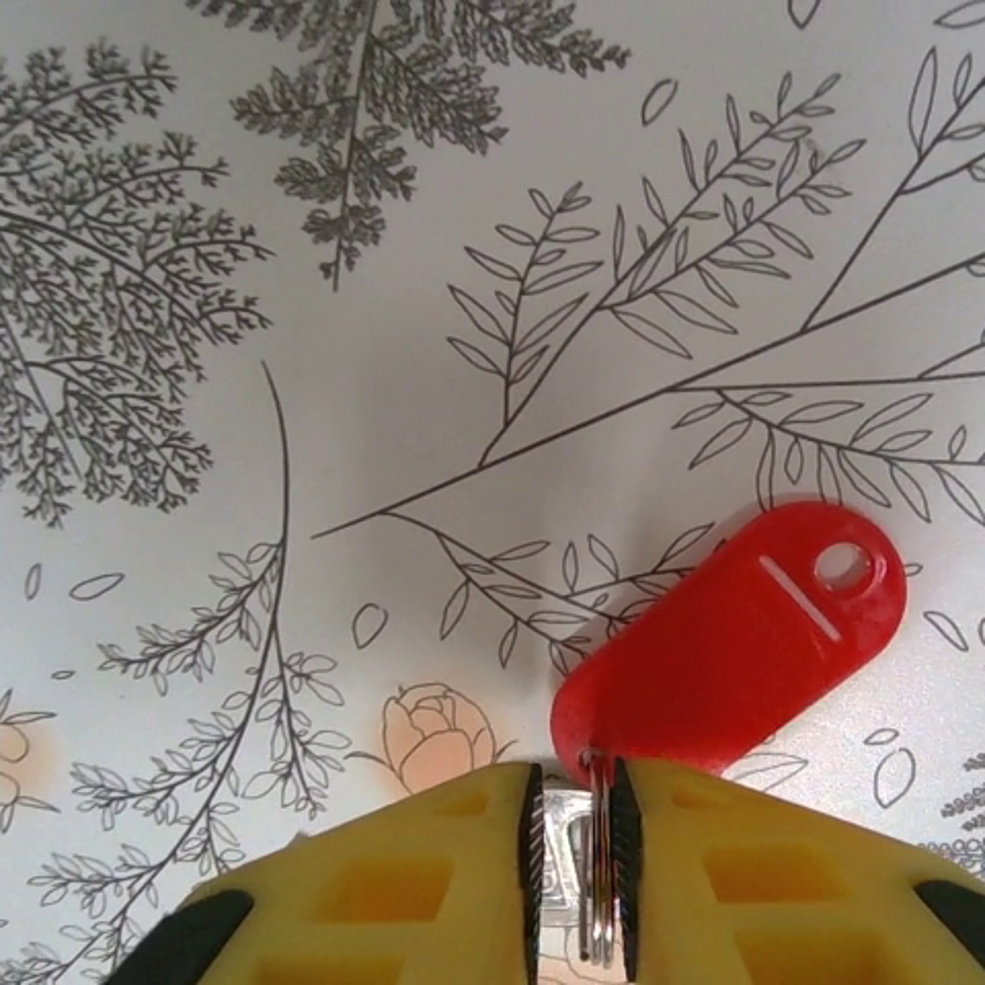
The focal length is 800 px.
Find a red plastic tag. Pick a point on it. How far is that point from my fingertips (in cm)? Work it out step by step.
Where the fingertips would meet: pixel (578, 797), depth ~ 9.3 cm
Red plastic tag: pixel (756, 635), depth ~ 9.6 cm
Ahead = object depth - fingertip depth = 9.6 - 9.3 = 0.3 cm
Right of the fingertips ~ 2.1 cm
Down from the fingertips ~ -1.8 cm
Straight-line distance = sqrt(ahead**2 + right**2 + down**2) = sqrt(0.3**2 + 2.1**2 + (-1.8)**2) = 2.8 cm
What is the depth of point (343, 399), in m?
0.097
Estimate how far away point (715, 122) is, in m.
0.083
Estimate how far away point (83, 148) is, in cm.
9.2
